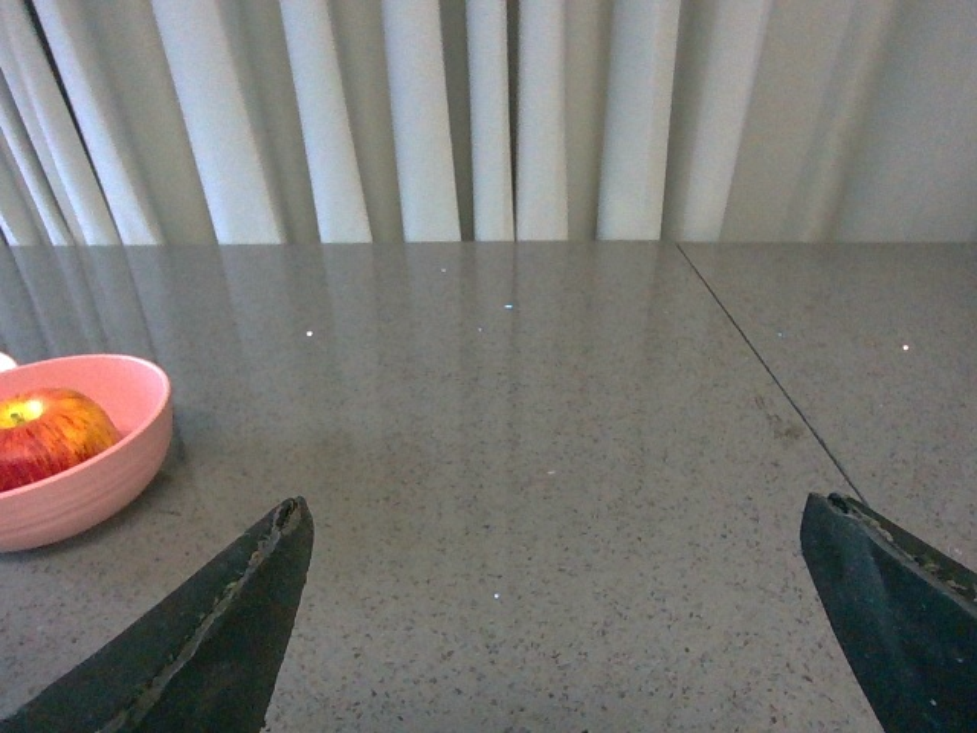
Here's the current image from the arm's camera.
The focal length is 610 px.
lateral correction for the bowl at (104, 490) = left
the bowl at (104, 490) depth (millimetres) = 288
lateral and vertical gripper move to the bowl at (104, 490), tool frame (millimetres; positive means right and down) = (-192, 123)
